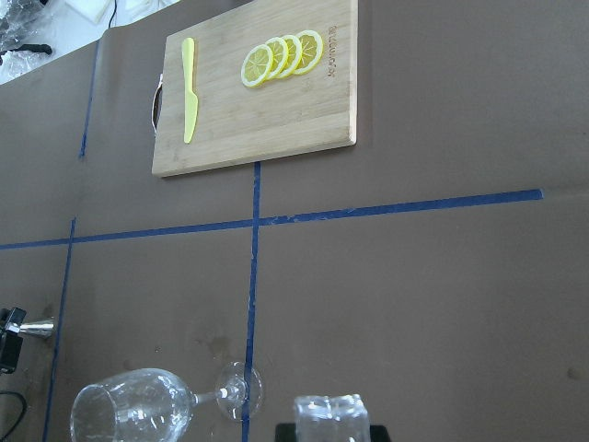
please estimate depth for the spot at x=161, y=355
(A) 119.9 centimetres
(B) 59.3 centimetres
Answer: B
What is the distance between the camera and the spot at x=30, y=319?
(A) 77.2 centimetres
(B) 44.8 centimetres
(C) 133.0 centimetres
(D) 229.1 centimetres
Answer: A
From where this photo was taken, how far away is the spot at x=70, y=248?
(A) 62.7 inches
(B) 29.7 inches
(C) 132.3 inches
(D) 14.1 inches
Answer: B
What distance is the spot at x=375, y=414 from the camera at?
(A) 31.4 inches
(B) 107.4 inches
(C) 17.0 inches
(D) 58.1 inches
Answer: C
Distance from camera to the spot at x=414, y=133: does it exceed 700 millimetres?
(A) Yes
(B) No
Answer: B
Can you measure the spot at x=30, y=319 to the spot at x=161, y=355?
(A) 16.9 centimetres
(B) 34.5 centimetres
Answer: B
